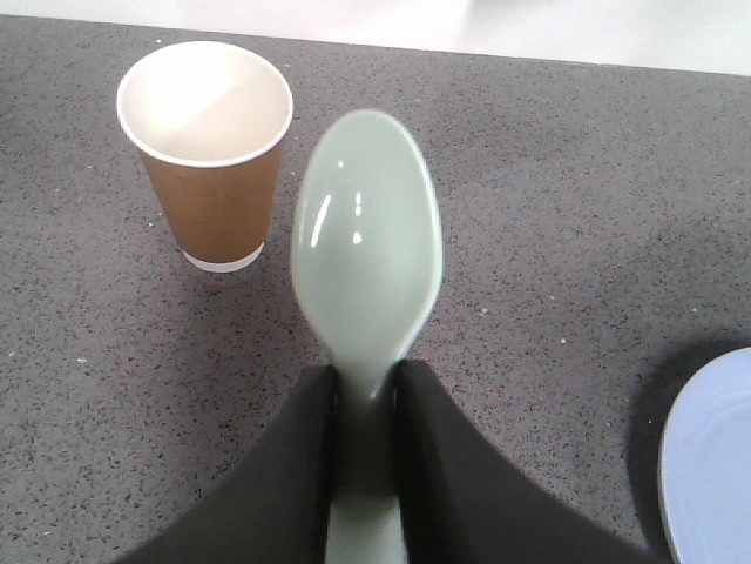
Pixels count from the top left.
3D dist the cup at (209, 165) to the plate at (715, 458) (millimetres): 352
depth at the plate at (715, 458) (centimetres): 36.5
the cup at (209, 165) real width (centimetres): 8.4
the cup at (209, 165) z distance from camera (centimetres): 28.2
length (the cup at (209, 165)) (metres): 0.125
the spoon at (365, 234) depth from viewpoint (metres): 0.124
